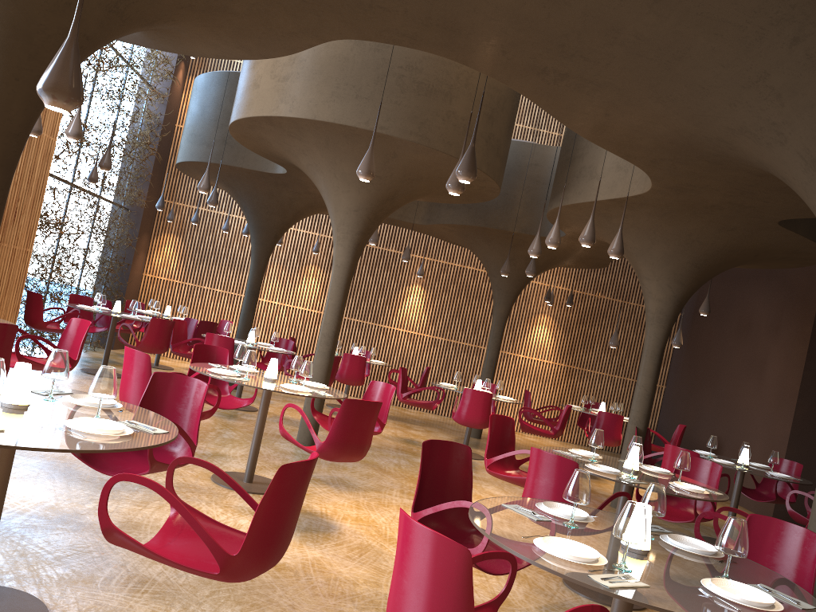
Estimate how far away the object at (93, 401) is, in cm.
420.0
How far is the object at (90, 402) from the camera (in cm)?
420.0
